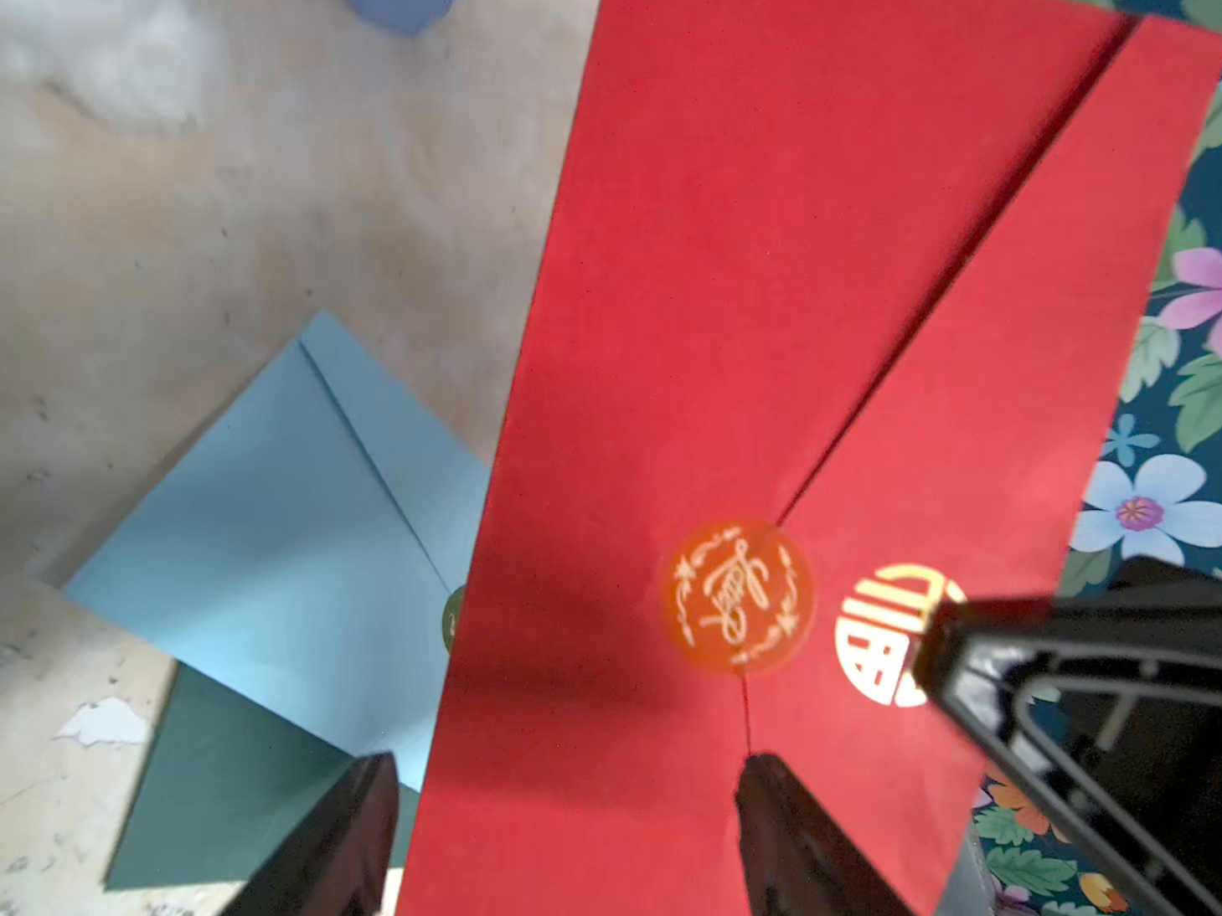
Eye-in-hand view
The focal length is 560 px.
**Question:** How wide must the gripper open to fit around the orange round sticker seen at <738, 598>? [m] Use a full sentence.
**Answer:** The orange round sticker seen at <738, 598> has a width of 0.029 m.

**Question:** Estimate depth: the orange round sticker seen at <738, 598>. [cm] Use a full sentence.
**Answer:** The range from the camera to the orange round sticker seen at <738, 598> is 11.5 cm.

